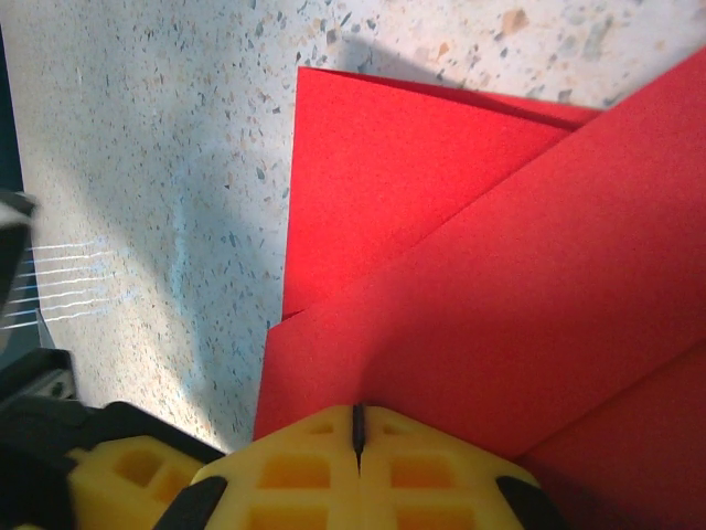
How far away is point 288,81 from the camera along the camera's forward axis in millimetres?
101

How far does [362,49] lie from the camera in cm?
8.2

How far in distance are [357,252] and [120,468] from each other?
3.16 inches

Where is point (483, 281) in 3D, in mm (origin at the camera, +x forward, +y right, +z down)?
(66, 20, 2)

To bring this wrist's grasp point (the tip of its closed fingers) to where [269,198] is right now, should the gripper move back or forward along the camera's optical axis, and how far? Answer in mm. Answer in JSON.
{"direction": "forward", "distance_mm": 21}

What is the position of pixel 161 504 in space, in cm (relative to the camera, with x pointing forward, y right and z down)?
(10.0, -4.5, 5.5)

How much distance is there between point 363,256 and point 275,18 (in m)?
0.062

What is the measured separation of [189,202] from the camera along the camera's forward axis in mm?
153

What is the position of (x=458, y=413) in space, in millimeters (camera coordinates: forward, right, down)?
(73, 18, 25)

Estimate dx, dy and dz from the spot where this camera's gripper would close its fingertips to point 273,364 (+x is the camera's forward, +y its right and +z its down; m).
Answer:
(0.020, -0.023, -0.010)

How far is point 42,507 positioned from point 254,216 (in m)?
0.087

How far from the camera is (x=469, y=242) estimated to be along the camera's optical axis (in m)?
0.067

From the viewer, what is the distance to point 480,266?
0.217ft

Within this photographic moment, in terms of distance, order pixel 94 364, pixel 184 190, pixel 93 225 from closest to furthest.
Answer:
pixel 184 190, pixel 93 225, pixel 94 364

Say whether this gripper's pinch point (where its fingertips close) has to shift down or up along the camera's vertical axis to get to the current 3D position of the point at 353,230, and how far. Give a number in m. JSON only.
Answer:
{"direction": "up", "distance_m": 0.042}

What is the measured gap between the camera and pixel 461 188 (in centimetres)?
6.8

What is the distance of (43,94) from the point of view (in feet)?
1.096

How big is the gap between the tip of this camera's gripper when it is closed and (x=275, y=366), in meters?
0.031

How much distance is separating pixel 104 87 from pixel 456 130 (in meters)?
0.212

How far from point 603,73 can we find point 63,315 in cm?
49.5

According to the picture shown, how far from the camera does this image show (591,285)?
0.181ft

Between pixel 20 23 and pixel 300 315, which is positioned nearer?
pixel 300 315

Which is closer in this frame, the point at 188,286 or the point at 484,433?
the point at 484,433

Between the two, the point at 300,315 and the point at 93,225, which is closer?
the point at 300,315

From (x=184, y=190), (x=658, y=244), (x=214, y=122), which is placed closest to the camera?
(x=658, y=244)

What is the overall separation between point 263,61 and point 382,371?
0.265ft

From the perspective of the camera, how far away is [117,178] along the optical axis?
0.710ft
